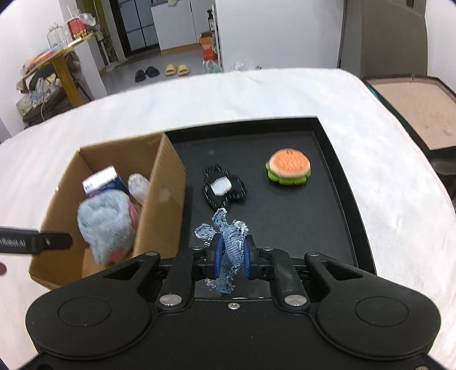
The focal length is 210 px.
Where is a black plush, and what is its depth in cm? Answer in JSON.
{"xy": [224, 186], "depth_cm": 28.1}
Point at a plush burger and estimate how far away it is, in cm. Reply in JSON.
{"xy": [288, 166], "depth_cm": 27.9}
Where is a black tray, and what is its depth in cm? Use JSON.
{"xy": [328, 228], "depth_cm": 25.4}
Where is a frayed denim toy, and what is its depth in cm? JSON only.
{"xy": [228, 242], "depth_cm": 12.9}
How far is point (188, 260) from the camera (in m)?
0.085
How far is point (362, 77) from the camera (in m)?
0.505
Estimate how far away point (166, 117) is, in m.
0.459
